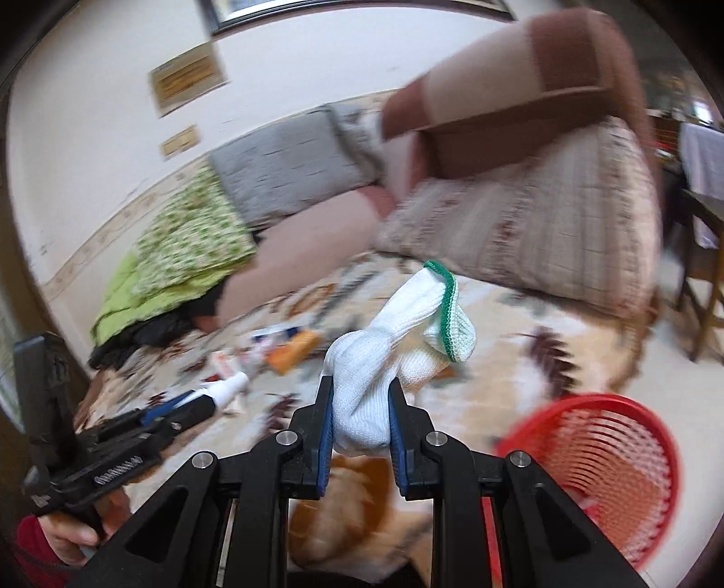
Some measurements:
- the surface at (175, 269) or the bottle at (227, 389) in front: The bottle at (227, 389).
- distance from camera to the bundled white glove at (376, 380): 11.7 cm.
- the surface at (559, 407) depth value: 21.3 cm.
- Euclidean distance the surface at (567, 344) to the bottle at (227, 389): 38.9 cm.
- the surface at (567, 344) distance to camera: 28.3 cm.
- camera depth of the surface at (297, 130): 82.9 cm.
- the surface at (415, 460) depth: 7.0 cm.
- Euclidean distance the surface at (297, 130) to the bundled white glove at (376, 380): 101.3 cm.
